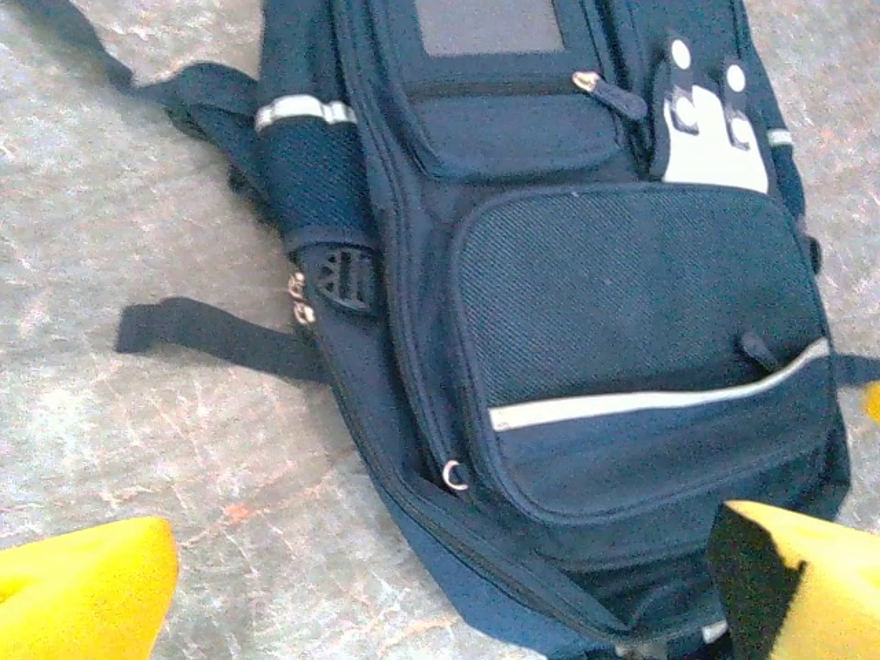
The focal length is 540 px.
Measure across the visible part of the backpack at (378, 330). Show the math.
True size: about 40.3 cm
Opposite edges: (120, 330), (828, 330)
Apparent size = 828 - 120 = 708 px
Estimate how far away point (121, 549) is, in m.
0.08
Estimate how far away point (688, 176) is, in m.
0.30
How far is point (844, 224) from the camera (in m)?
0.49
